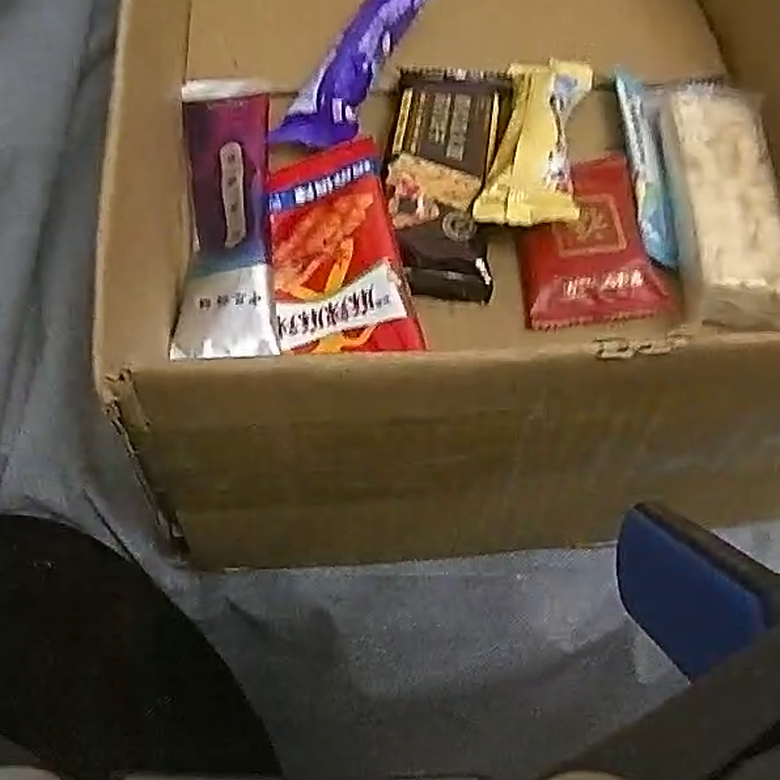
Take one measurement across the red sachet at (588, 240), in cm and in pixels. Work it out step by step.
True size ≈ 4.9 cm
Opposite edges: (518, 250), (640, 234)
Size in the image = √((640 - 518)² + (250 - 234)²) = 123 px
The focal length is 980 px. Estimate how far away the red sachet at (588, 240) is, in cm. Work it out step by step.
Distance = focal length × true size / size in the image = 980 × 4.9 / 123 = 39.0 cm
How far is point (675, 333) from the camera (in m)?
0.355
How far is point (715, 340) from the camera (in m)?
0.244
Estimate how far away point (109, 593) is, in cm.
33.9
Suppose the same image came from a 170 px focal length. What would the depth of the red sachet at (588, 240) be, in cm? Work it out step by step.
Distance = focal length × true size / size in the image = 170 × 4.9 / 123 = 6.8 cm
